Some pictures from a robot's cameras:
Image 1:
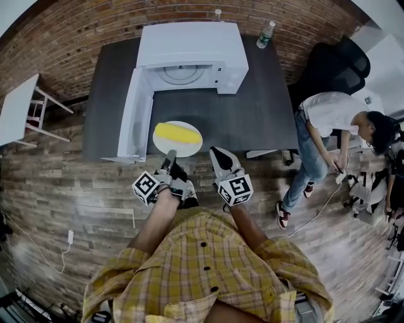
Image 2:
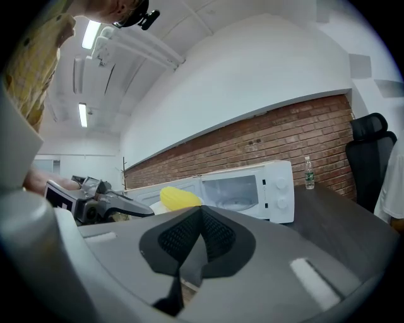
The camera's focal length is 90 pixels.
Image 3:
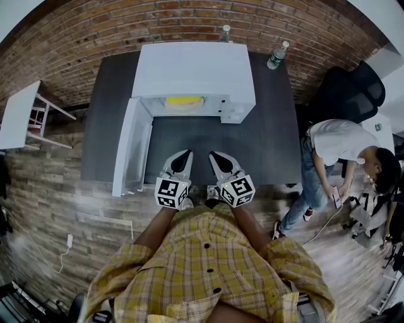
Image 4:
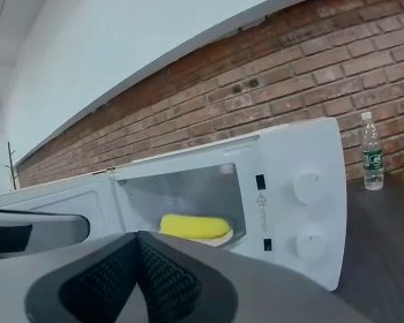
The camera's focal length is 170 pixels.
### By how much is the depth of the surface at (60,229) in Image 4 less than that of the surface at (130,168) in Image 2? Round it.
268 cm

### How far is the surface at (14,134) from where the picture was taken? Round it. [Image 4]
178 cm

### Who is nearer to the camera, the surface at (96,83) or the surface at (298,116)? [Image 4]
the surface at (298,116)

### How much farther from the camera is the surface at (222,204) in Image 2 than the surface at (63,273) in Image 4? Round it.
48 cm

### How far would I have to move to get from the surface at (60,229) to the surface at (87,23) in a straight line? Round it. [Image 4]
135 cm

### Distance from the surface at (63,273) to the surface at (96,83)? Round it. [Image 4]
108 cm

